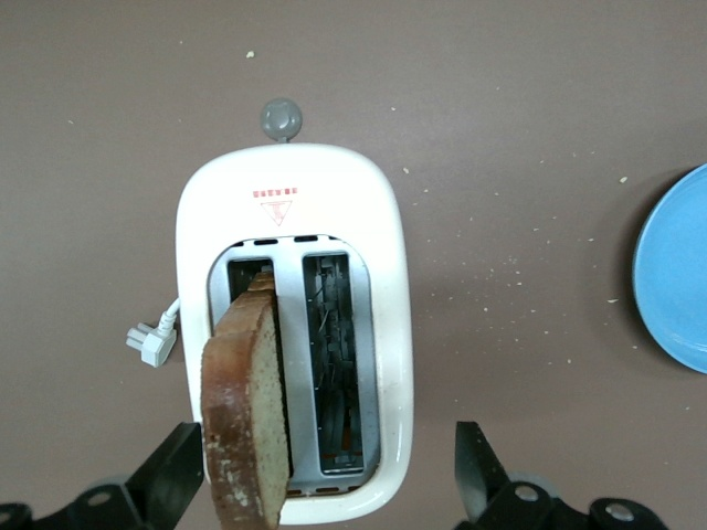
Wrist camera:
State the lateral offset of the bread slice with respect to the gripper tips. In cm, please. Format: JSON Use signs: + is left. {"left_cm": 3.5}
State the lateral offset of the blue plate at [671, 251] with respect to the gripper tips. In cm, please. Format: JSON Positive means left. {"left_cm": -29.3}
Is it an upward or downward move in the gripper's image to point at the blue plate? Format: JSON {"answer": "up"}
